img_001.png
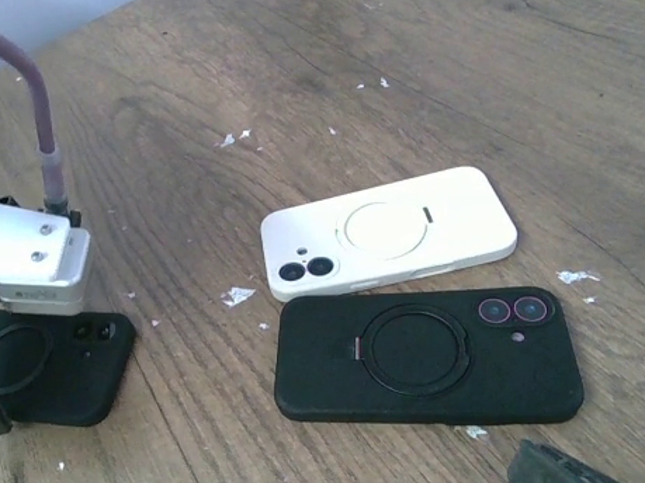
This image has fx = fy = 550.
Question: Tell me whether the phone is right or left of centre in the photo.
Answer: right

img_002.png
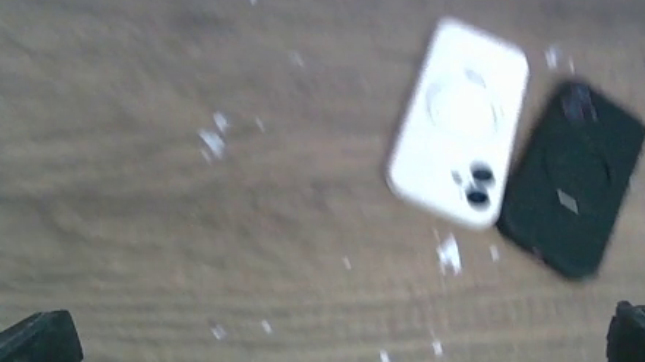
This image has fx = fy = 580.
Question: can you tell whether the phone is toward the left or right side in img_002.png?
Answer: right

